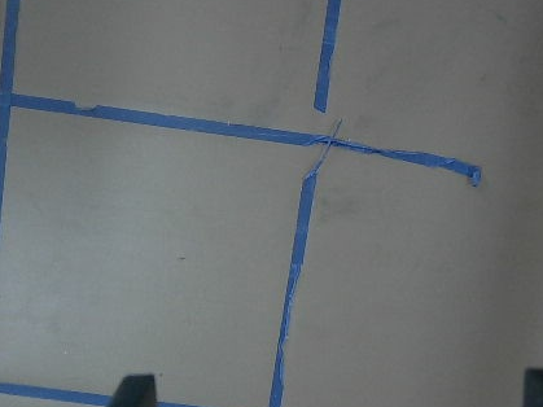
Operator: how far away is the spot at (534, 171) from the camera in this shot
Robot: roughly 47.3 centimeters
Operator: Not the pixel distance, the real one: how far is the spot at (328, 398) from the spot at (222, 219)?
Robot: roughly 17.6 centimeters
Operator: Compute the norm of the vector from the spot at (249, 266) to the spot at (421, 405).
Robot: roughly 18.8 centimeters
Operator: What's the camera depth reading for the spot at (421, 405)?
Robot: roughly 51.2 centimeters
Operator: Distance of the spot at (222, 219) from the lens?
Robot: roughly 48.4 centimeters
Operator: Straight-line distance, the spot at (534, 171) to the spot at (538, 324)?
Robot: roughly 12.8 centimeters
